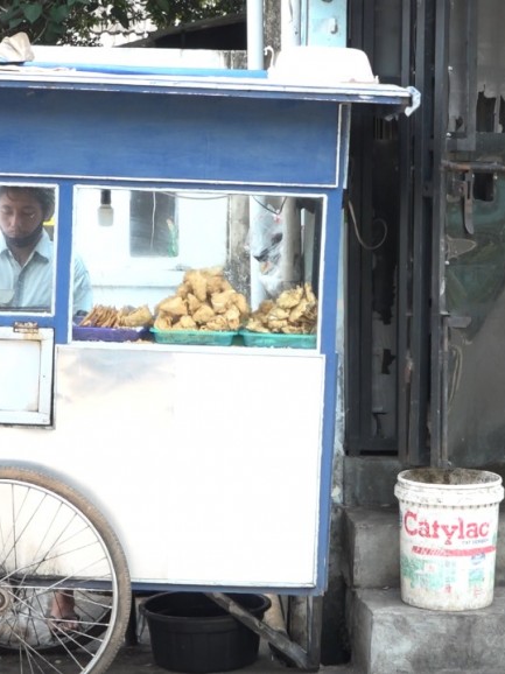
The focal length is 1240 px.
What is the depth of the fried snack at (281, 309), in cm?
473.4
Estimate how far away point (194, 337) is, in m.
4.664
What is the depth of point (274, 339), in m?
4.699
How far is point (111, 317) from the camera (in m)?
4.715
